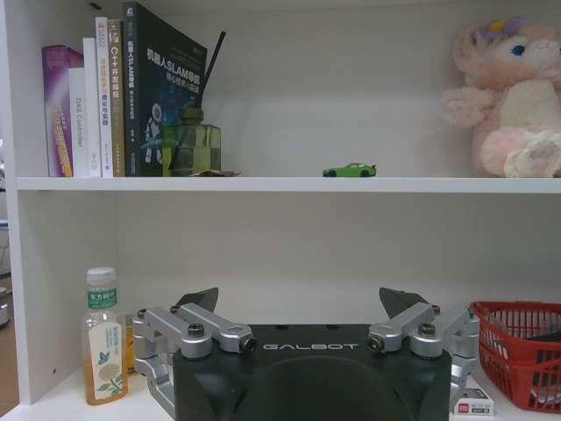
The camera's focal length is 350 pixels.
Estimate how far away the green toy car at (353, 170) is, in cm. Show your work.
Actual size ≈ 8.0 cm
Edges: (323, 170), (376, 170)
Size in the image = 376 − 323 = 53 px
Depth = focal length × actual size ÷ size in the image = 350 × 8.0 ÷ 53 = 52.8 cm
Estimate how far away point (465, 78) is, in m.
0.585
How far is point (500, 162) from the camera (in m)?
0.479
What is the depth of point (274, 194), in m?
0.693
